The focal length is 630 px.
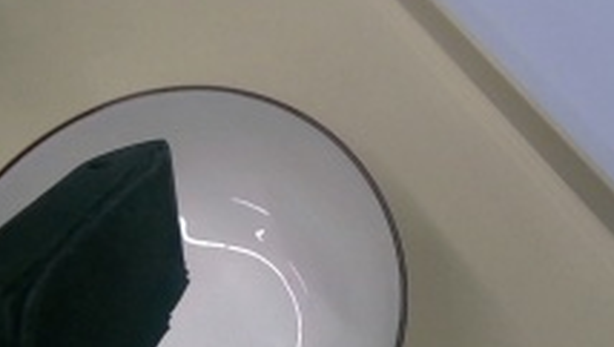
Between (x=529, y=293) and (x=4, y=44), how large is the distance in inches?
9.22

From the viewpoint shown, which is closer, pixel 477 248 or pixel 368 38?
pixel 477 248

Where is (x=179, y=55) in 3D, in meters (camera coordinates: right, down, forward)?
(-0.052, -0.049, 0.267)

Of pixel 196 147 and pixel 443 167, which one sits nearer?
pixel 196 147

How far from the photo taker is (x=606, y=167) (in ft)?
0.743

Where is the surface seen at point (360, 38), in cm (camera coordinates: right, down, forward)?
(2.3, -5.7, 26.1)

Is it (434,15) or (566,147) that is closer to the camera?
(566,147)

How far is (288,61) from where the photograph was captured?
0.852ft

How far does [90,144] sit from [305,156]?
0.198ft

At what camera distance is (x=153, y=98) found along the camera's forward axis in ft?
0.602

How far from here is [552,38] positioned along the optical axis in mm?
253

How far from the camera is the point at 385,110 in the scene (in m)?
0.245

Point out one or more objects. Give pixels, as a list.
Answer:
- bowl (268,296)

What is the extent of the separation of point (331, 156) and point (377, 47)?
98 millimetres

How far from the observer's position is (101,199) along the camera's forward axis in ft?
0.245

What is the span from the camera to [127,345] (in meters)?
0.078

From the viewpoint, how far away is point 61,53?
27.4 centimetres

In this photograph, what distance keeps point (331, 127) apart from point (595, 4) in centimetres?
13.2
